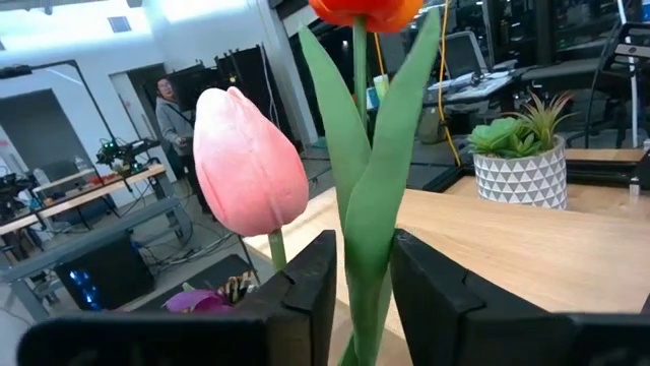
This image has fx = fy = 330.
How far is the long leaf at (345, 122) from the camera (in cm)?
10.7
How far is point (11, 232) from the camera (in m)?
2.30
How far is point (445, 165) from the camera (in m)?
3.21
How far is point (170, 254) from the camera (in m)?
2.96
